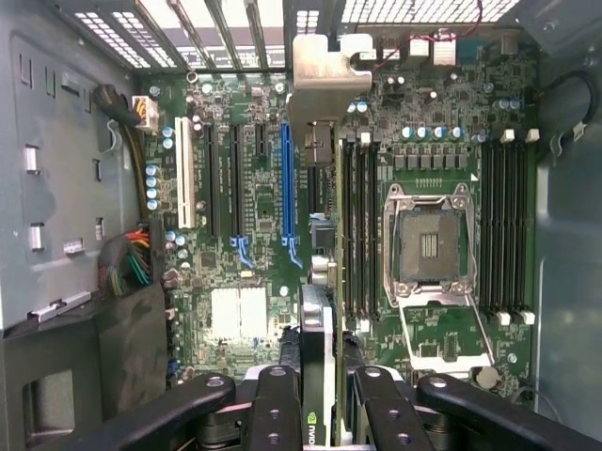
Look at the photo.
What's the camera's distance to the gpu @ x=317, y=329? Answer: 13.2 centimeters.
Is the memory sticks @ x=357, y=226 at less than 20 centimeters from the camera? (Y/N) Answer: N.
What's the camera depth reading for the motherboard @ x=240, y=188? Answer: 30.0 centimeters.
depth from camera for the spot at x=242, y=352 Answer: 31.0 centimeters.
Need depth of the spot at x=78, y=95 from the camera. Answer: 22.1 centimeters.
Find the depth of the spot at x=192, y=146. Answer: 29.7 centimeters.
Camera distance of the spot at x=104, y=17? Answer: 20.4 centimeters.
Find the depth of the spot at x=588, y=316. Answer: 25.7 centimeters.
